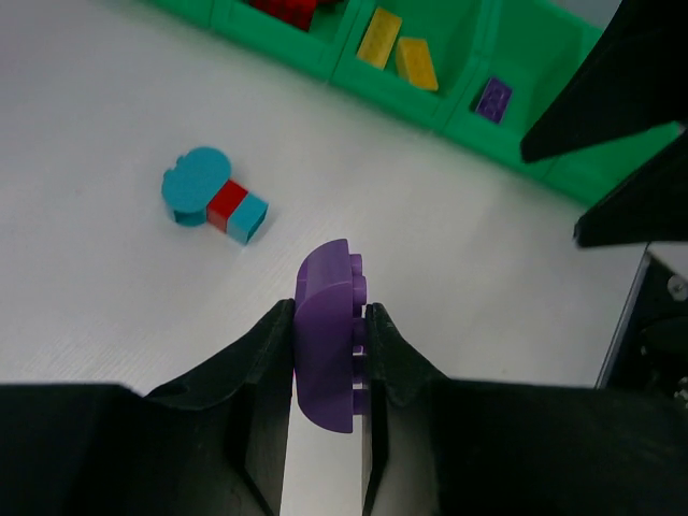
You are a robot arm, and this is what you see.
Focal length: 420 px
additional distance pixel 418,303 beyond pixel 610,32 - 0.188 m
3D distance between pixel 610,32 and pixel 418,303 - 0.245 m
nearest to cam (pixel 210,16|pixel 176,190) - Pixel 176,190
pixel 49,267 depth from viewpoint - 0.310 m
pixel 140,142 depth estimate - 0.357 m
